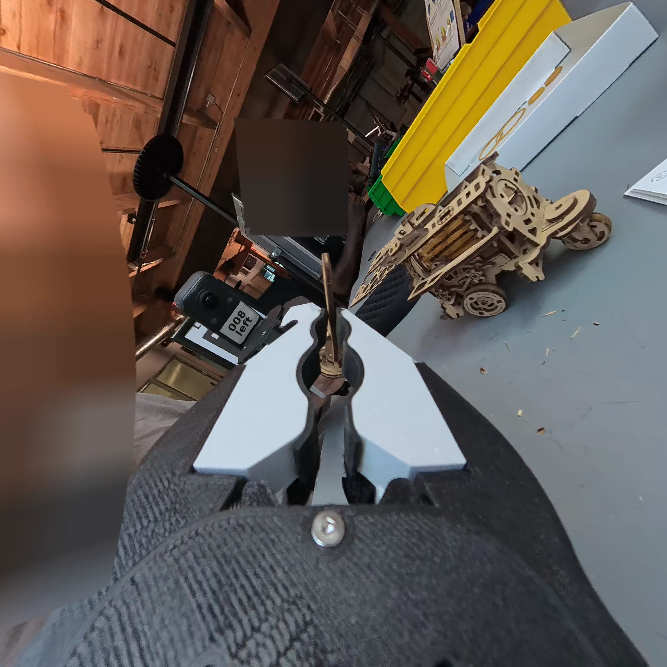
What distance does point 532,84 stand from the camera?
0.363 metres

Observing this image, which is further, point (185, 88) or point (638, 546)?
point (185, 88)

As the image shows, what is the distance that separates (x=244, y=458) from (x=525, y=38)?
0.571 meters

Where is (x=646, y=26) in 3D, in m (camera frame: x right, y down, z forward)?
(0.232, -0.228, 0.208)

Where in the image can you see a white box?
[559, 79]

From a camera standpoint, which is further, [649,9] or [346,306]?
[346,306]

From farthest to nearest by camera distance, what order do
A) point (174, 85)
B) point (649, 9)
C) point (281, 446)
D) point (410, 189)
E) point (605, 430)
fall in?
point (174, 85), point (410, 189), point (649, 9), point (605, 430), point (281, 446)

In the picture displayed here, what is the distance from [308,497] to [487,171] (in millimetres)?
330

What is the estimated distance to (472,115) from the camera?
1.339 feet

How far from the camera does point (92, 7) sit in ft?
7.607

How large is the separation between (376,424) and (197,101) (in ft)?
18.687

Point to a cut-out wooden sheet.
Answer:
[375, 278]

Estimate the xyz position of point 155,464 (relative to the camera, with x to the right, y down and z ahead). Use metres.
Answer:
(-0.041, 0.030, 0.065)

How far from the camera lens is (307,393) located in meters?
0.085

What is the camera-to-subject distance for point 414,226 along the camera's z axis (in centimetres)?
21.7

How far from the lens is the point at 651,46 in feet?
0.696

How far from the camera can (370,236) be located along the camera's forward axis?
1041 millimetres

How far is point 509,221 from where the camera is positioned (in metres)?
0.149

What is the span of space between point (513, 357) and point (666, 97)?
0.617 feet

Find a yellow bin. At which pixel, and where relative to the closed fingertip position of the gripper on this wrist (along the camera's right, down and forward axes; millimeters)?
[469, 97], offset (195, -322, 244)
